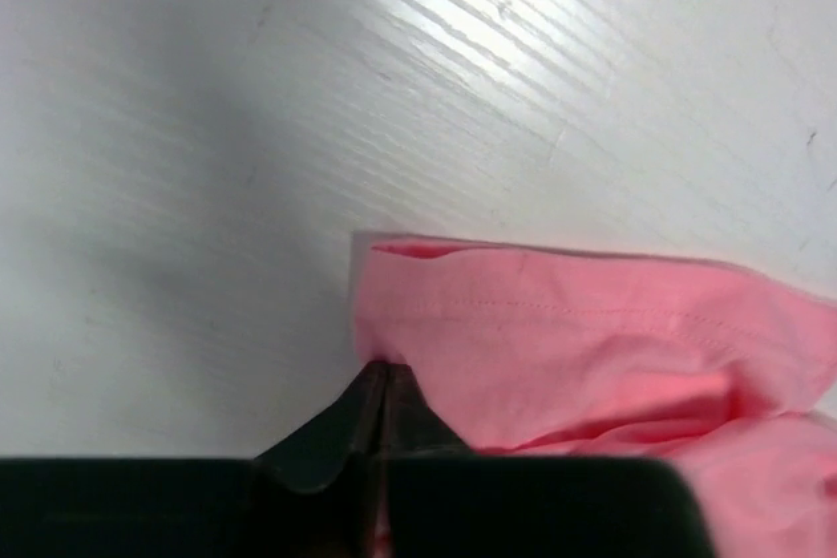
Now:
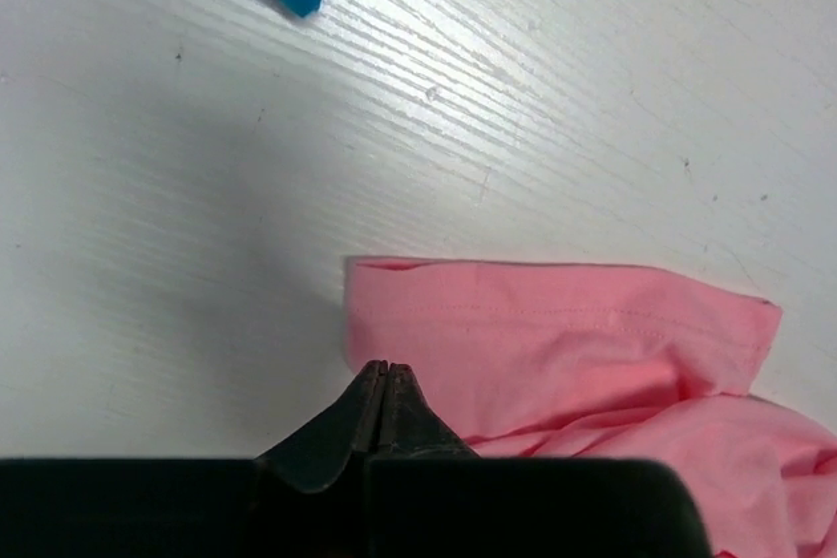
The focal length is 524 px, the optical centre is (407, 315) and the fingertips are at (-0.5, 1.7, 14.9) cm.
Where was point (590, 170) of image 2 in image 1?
[692, 135]
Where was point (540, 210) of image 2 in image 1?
[618, 183]
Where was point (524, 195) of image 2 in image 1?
[602, 162]
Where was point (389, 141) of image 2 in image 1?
[439, 72]
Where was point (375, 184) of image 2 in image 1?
[412, 130]
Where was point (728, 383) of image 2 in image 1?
[794, 402]
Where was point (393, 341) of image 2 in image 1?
[409, 337]
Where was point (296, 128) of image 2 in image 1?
[311, 41]
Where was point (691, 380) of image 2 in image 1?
[750, 396]
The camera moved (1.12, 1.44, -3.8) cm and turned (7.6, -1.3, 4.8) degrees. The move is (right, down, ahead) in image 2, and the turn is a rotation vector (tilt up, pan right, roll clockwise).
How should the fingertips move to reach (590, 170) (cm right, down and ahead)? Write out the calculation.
Same point in image 1: (692, 135)
Lens distortion: small
Without the rotation = (692, 135) rotated by (-7.6, 1.3, -4.8) degrees = (683, 185)
Parallax in x = 683 − 590 = 93 px
Pixels from centre = 683 − 407 = 276 px
Depth = (focal length × move right − pixels from centre × move ahead) / parallax = (524 × 1.12 − 276 × (-3.8)) / 93 = (586.88 − (-1048.8)) / 93 = 1635.68 / 93 = 17.6 cm
Right of the camera = (x − centre x) × depth / focal length = (590 − 407) × 17.6 / 524 = 6.1 cm
Down from the camera = (y − centre y) × depth / focal length = (170 − 315) × 17.6 / 524 = -4.9 cm
Offset = (right, down, depth) − fingertips = (6.1, -4.9, 17.6) − (-0.5, 1.7, 14.9) = (6.6, -6.6, 2.7) cm
Between the fingers? no
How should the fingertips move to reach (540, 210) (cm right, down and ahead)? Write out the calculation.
Same point in image 1: (618, 183)
Lens distortion: small
Without the rotation = (618, 183) rotated by (-7.6, 1.3, -4.8) degrees = (617, 237)
Parallax in x = 617 − 540 = 77 px
Pixels from centre = 617 − 407 = 210 px
Depth = (focal length × move right − pixels from centre × move ahead) / parallax = (524 × 1.12 − 210 × (-3.8)) / 77 = (586.88 − (-798)) / 77 = 1384.88 / 77 = 18.0 cm
Right of the camera = (x − centre x) × depth / focal length = (540 − 407) × 18.0 / 524 = 4.6 cm
Down from the camera = (y − centre y) × depth / focal length = (210 − 315) × 18.0 / 524 = -3.6 cm
Offset = (right, down, depth) − fingertips = (4.6, -3.6, 18.0) − (-0.5, 1.7, 14.9) = (5.1, -5.3, 3.1) cm
Between the fingers? no
